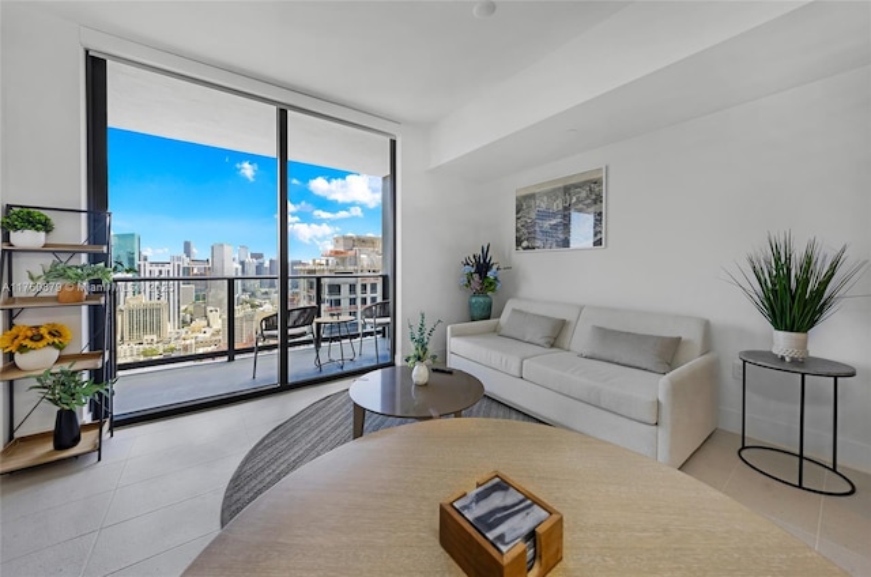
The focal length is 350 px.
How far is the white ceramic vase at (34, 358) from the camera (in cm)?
199.2
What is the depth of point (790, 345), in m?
1.979
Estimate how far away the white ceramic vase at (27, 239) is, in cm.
201.0
